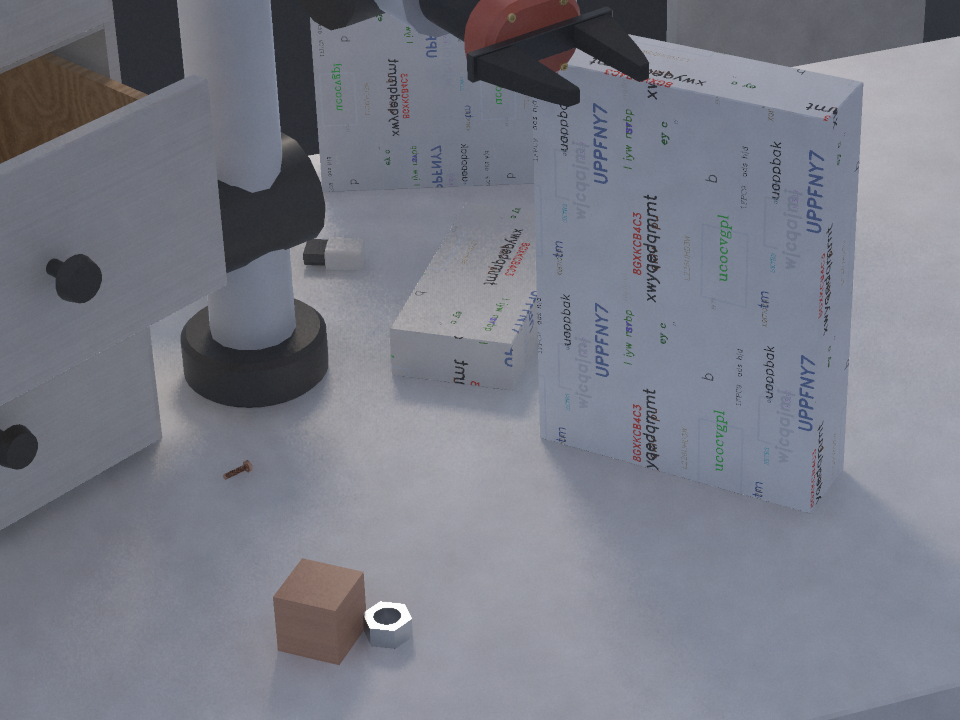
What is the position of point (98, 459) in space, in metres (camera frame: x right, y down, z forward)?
(-0.243, 0.063, 1.675)

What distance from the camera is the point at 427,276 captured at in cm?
182.4

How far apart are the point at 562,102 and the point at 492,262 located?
498 mm

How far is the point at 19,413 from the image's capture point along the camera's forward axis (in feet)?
5.277

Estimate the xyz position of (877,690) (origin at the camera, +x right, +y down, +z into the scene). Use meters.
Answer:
(0.225, 0.187, 1.490)

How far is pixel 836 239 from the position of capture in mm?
1554

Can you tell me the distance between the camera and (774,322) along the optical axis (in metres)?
1.577

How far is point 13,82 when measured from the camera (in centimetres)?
163.3

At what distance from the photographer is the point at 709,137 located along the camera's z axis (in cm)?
153.5

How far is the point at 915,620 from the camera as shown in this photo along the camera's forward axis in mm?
1543

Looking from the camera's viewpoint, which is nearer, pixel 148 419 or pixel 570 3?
pixel 570 3

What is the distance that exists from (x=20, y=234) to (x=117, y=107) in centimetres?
15.2

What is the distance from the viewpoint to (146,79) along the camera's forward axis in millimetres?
4131

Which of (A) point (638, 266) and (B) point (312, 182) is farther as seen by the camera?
(B) point (312, 182)

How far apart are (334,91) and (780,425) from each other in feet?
1.695

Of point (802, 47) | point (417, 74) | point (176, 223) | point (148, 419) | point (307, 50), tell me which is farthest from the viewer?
point (307, 50)

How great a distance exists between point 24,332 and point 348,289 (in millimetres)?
446

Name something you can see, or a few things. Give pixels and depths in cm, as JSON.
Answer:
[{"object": "nut", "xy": [387, 625], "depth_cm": 153.2}]
